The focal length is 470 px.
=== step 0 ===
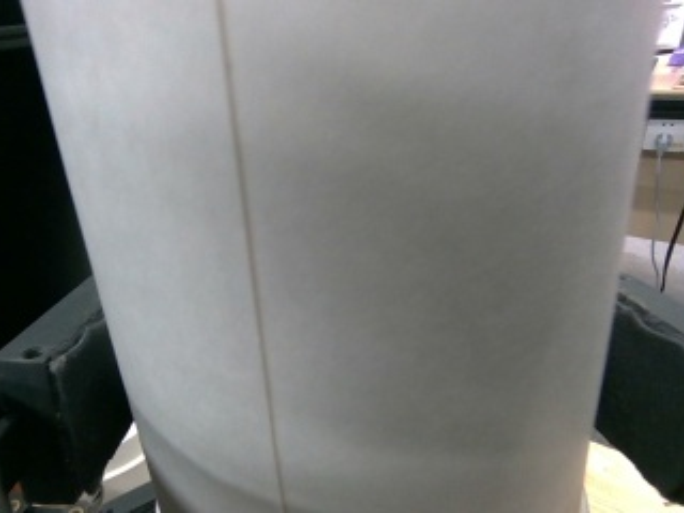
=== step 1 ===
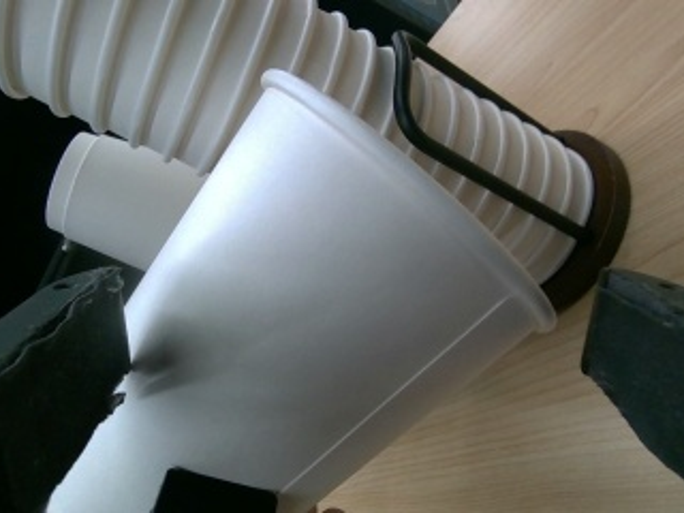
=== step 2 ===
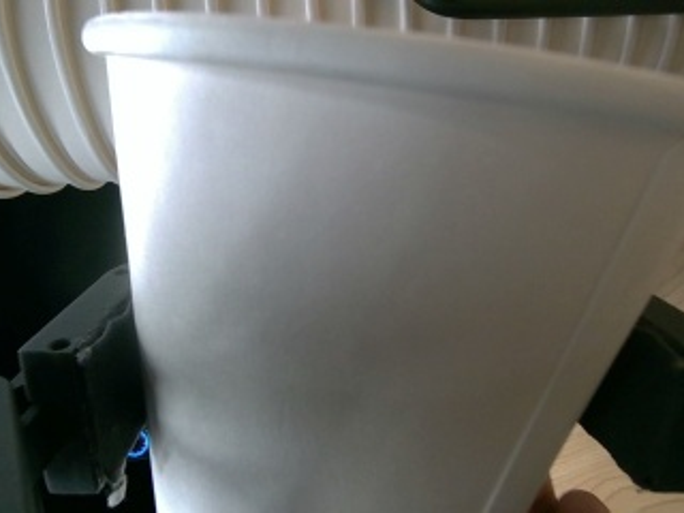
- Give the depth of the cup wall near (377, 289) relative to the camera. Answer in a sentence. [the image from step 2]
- The distance between the camera and the cup wall near (377, 289) comes out to 5.2 centimeters.
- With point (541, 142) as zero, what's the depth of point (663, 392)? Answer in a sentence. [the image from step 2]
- With point (541, 142) set to zero depth, point (663, 392) sits at 2.4 centimeters.
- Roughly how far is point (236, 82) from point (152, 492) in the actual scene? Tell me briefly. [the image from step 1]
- The straight-line distance between point (236, 82) and point (152, 492) is 12.7 centimeters.
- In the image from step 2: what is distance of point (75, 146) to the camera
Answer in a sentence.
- Relative to the camera, point (75, 146) sits at a depth of 14.2 centimeters.
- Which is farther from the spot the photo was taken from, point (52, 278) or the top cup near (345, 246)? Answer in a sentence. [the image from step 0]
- Seen from the camera, of point (52, 278) and the top cup near (345, 246) the further one is point (52, 278).
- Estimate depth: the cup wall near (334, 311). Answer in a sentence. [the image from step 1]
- Relative to the camera, the cup wall near (334, 311) sits at a depth of 7.5 centimeters.
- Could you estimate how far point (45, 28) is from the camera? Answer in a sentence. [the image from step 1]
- Seen from the camera, point (45, 28) lies at a depth of 14.0 centimeters.
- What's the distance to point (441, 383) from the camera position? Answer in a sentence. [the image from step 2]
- Relative to the camera, point (441, 383) sits at a depth of 5.7 centimeters.
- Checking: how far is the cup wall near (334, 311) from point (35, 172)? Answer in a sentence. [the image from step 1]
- Between the cup wall near (334, 311) and point (35, 172), the distance is 118.5 centimeters.
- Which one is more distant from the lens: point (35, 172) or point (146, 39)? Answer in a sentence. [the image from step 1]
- Comparing point (35, 172) with point (146, 39), the object at greater depth is point (35, 172).
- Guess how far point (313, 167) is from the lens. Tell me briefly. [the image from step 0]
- Point (313, 167) is at a depth of 4.3 centimeters.
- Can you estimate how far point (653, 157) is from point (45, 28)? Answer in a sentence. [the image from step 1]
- A straight line from point (45, 28) to point (653, 157) would be 25.0 centimeters long.
